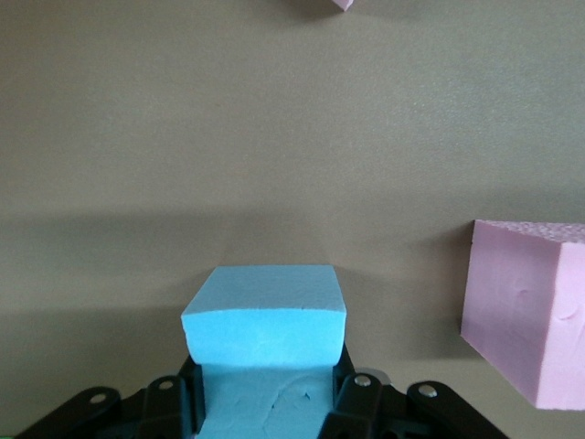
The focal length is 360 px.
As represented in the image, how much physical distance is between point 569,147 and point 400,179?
8.5 cm

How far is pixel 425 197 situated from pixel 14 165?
0.673 ft

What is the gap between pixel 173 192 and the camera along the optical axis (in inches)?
6.93

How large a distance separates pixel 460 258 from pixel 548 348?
0.202 feet

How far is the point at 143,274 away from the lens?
18.2cm

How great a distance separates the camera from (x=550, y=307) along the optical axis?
12.2 cm

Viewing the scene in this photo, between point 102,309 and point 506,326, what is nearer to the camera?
point 506,326

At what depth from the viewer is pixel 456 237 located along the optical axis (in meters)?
0.178

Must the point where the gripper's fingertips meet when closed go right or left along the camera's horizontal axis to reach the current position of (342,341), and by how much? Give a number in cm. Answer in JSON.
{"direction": "right", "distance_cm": 2.7}

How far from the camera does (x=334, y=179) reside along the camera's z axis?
0.175 metres

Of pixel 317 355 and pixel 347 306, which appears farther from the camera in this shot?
pixel 347 306

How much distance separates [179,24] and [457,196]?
15.7cm

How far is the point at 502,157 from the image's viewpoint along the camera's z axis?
0.568 feet

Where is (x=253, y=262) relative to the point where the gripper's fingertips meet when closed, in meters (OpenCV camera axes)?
(-0.010, -0.039, 0.017)

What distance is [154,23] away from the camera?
0.540 ft

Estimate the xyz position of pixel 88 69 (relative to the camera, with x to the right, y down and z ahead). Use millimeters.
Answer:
(-99, -72, 167)

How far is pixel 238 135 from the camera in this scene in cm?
17.2

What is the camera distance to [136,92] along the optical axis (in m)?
0.169

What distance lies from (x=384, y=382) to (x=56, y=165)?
7.95 inches

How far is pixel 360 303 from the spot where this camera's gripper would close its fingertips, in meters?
0.051

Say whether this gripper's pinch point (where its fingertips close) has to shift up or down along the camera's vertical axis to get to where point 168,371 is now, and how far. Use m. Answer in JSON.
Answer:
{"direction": "down", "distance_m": 0.022}

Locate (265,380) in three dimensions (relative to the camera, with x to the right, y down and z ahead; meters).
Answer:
(-0.010, 0.057, 0.125)

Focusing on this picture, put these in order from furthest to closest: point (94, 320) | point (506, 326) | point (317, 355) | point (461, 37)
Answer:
point (94, 320) > point (461, 37) > point (506, 326) > point (317, 355)

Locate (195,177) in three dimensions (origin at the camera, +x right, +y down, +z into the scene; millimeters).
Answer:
(-49, -21, 175)

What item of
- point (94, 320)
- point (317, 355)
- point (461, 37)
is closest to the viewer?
point (317, 355)

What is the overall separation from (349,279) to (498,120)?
0.107 meters
